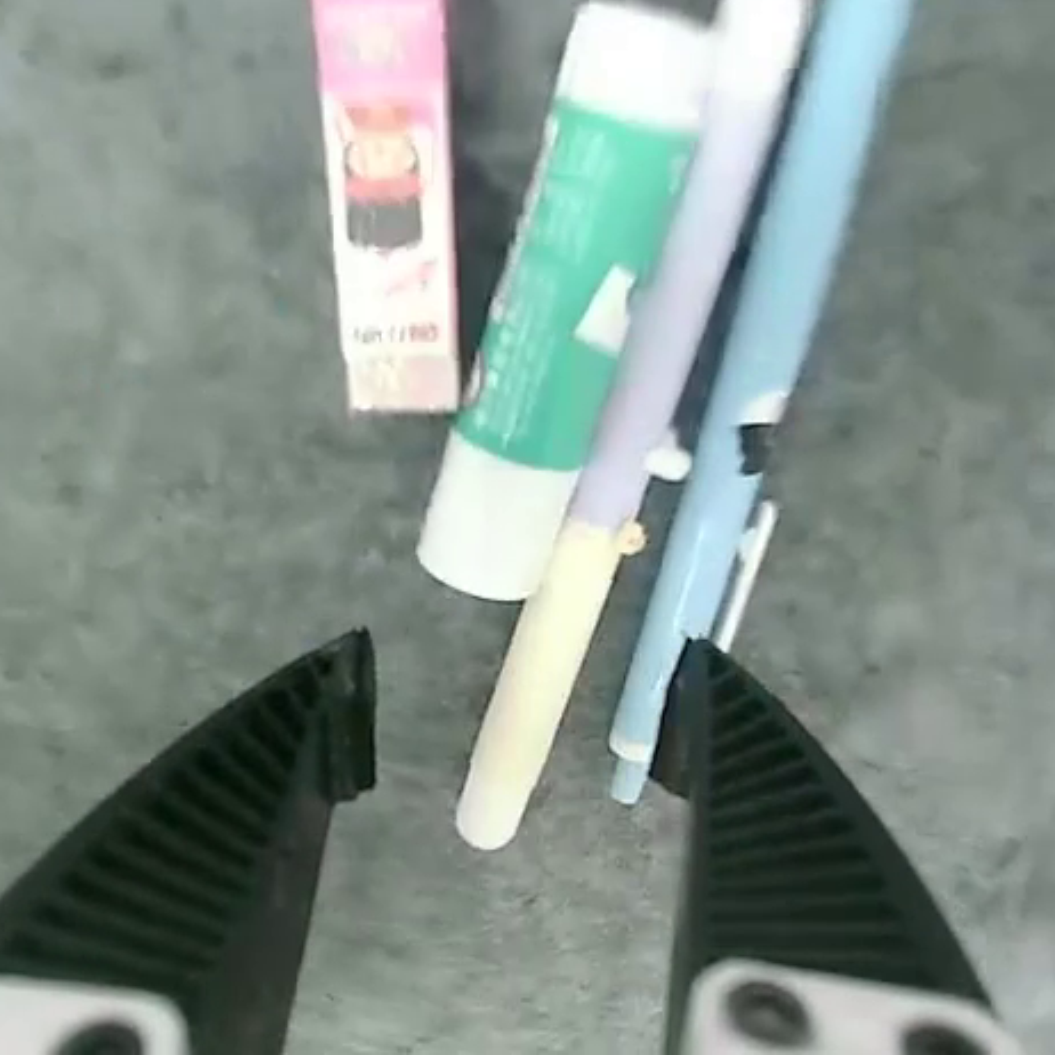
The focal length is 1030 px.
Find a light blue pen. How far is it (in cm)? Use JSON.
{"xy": [866, 5], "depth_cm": 14.2}
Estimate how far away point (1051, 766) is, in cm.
18.8
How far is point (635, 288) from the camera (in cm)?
14.5
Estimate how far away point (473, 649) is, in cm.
17.7
